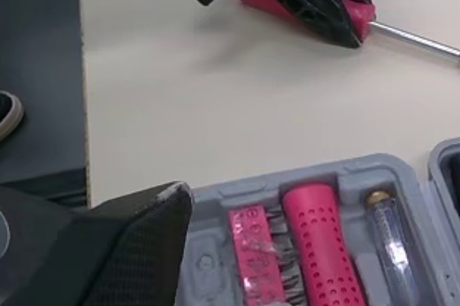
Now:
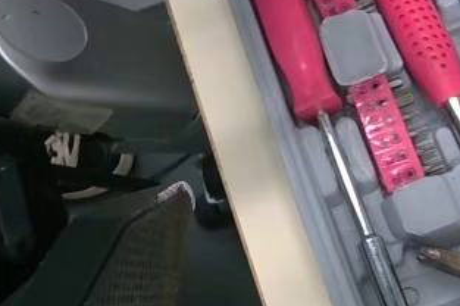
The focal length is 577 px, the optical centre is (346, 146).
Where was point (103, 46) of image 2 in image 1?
[25, 252]
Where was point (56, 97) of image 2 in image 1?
out of view
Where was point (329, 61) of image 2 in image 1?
out of view
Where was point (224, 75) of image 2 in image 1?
out of view
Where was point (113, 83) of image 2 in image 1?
hidden
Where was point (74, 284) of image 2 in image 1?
on the gripper
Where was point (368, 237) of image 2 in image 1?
out of view
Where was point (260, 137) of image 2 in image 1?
out of view
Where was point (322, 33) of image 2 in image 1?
out of view
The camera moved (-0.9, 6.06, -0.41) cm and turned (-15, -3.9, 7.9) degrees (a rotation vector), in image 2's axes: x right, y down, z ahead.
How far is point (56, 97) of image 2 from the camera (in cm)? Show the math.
In image 1: out of view, so can't triangulate
Depth ≈ 33.5 cm
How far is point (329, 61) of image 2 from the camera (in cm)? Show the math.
In image 1: out of view, so can't triangulate
Depth ≈ 23.7 cm
